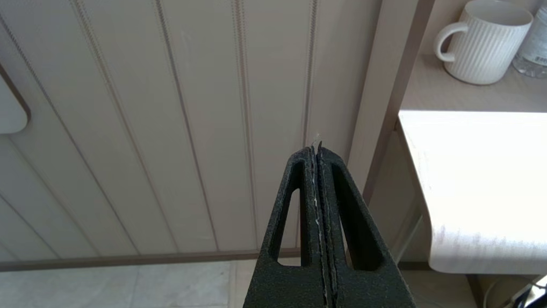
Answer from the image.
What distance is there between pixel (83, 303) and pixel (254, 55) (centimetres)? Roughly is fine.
83 cm.
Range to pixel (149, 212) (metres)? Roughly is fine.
0.87 m.
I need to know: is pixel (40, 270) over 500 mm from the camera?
Yep.
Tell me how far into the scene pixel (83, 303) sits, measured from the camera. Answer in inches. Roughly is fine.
37 in.
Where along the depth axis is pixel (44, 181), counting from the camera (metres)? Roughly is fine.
0.77 m.
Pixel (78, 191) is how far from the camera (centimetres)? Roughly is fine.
80 cm.
